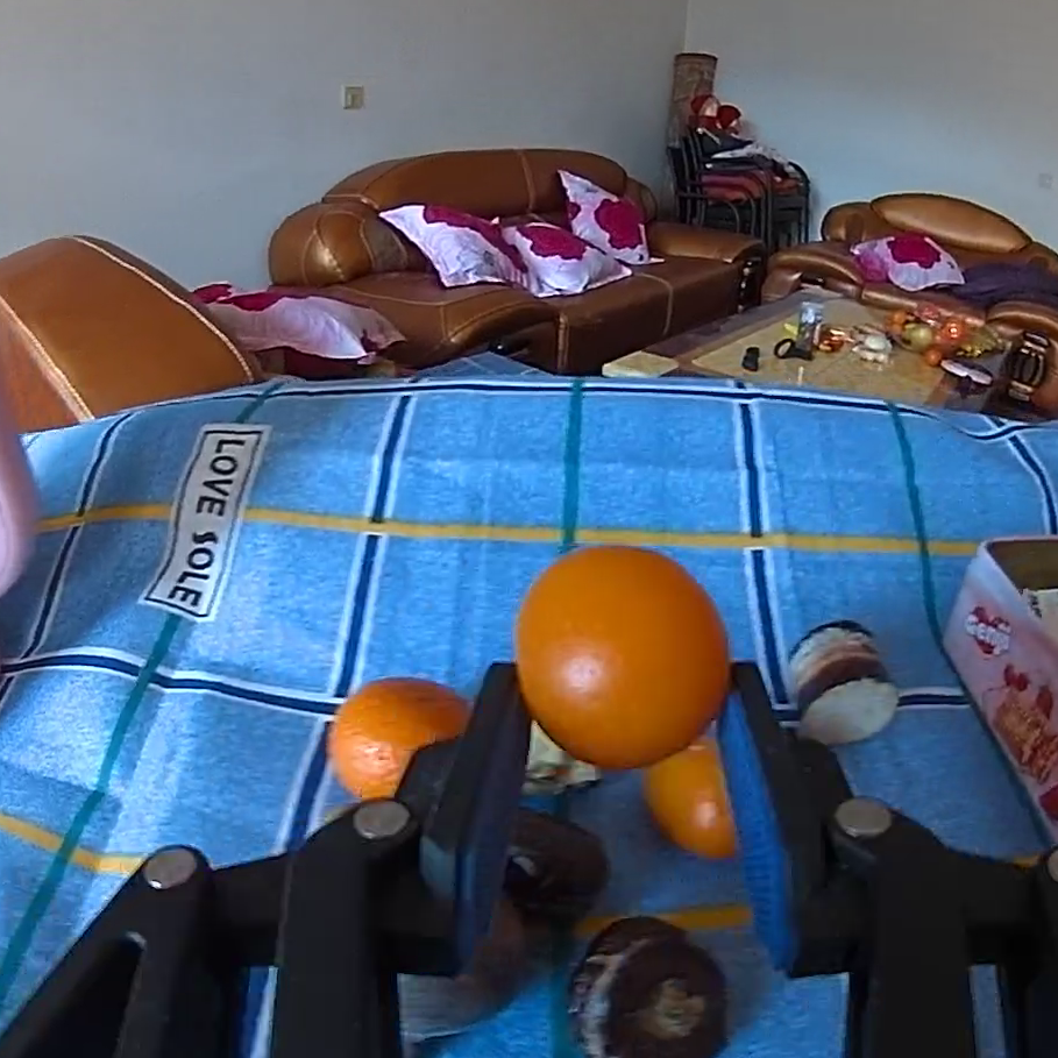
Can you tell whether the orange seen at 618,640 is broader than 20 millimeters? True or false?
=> true
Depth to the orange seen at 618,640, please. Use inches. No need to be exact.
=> 4 inches or so.
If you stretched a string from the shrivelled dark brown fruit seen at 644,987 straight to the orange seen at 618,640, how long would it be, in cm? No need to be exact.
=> Close to 9 centimeters.
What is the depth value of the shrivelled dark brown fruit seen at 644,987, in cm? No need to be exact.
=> The camera is 13 centimeters from the shrivelled dark brown fruit seen at 644,987.
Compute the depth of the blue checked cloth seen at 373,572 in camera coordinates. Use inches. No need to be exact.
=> Roughly 10 inches from the viewpoint.
